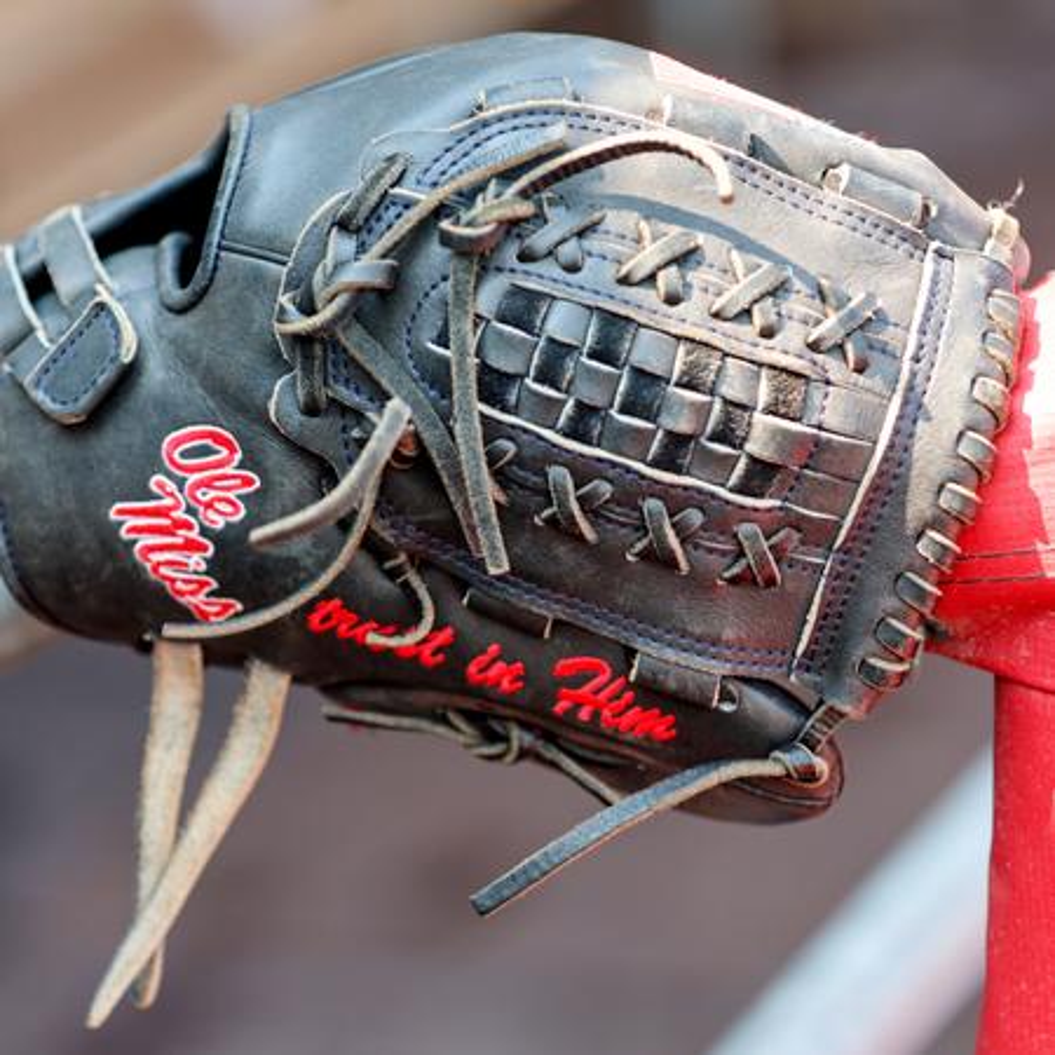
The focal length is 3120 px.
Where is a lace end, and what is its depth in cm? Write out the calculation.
Position in the image: (617, 826)
Opposite edges: (470, 901), (781, 756)
Apparent size = √((781 - 470)² + (901 - 756)²) = 343 px
Actual size ≈ 9.5 cm
Distance from the camera = focal length × actual size / apparent size = 3120 × 9.5 / 343 = 86.4 cm
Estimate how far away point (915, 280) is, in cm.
84.9
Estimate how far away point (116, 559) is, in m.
0.884
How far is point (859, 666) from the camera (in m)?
0.863
